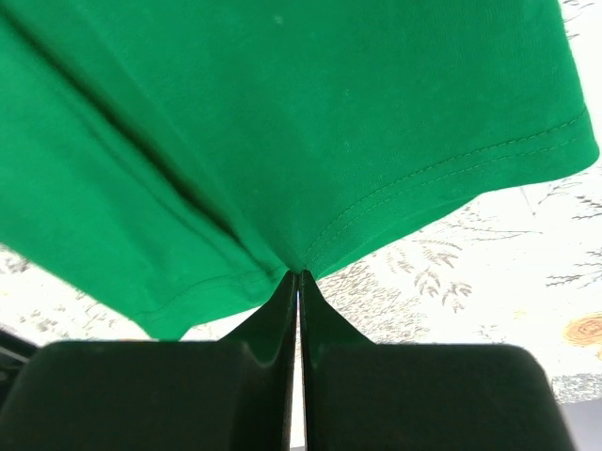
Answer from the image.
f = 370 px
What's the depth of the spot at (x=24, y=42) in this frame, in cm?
around 12.1 centimetres
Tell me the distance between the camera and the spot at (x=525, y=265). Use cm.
around 18.8 centimetres
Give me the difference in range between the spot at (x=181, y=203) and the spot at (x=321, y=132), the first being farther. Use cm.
around 2.4 centimetres
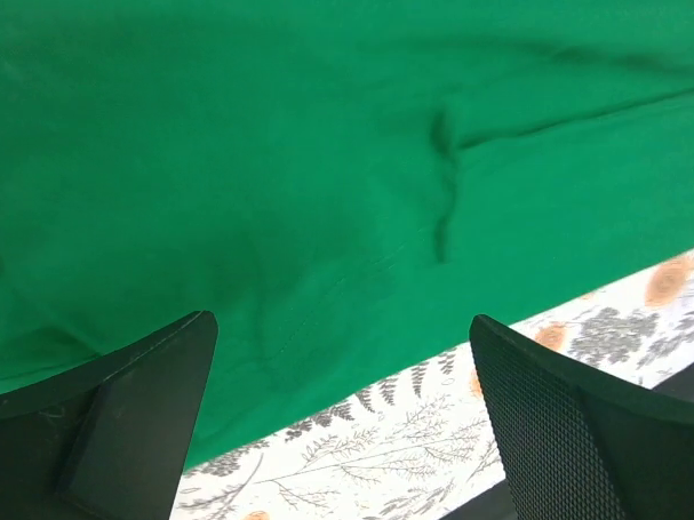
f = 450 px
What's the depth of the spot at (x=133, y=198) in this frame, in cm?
around 16.1 centimetres
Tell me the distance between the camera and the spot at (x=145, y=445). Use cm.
around 9.9 centimetres
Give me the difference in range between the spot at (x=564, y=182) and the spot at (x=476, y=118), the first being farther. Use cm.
around 3.5 centimetres
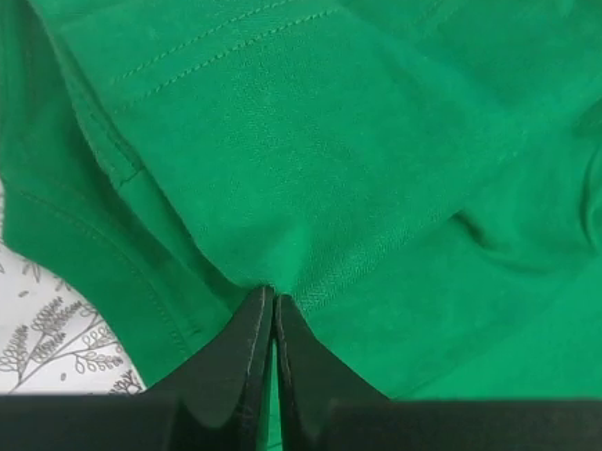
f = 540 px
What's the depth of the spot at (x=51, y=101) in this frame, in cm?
around 16.2 centimetres
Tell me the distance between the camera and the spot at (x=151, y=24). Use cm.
around 14.8 centimetres
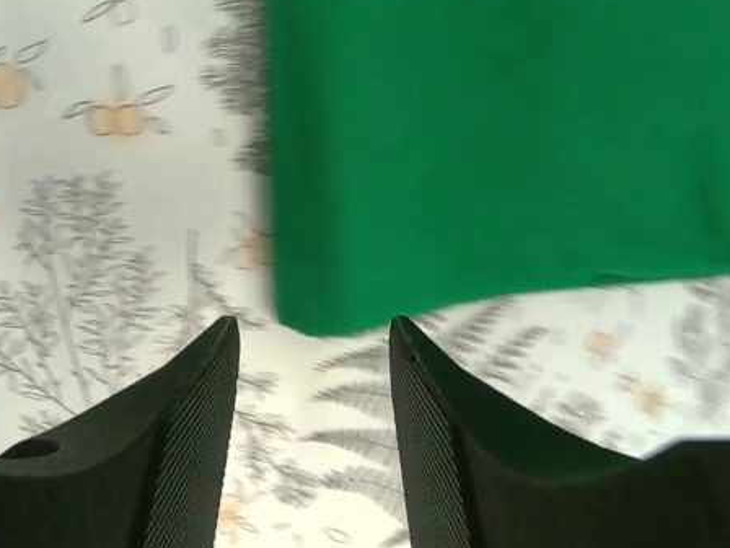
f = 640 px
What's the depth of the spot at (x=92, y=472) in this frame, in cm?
around 6.0 centimetres
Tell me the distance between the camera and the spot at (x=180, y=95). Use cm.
around 19.1 centimetres
